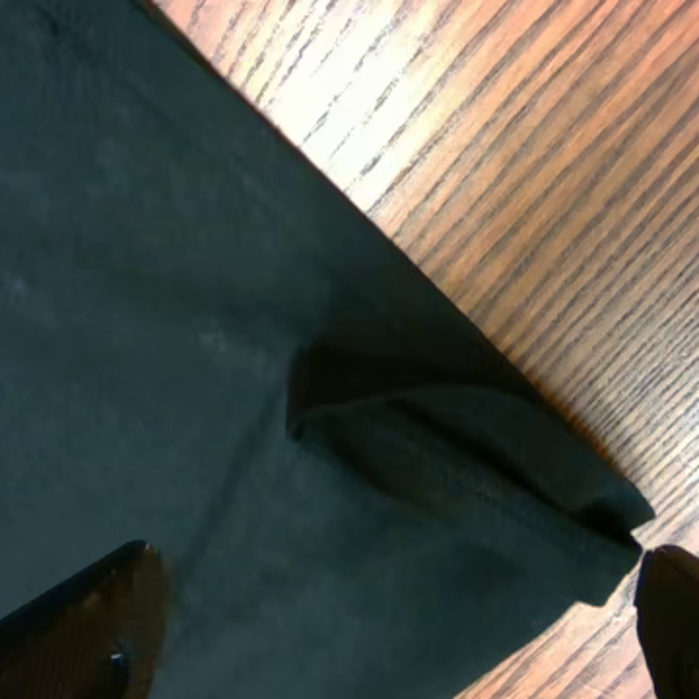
(1) Is the black fabric near (123, 348) positioned less than 9 cm from the arm's fingertips?
Solution: No.
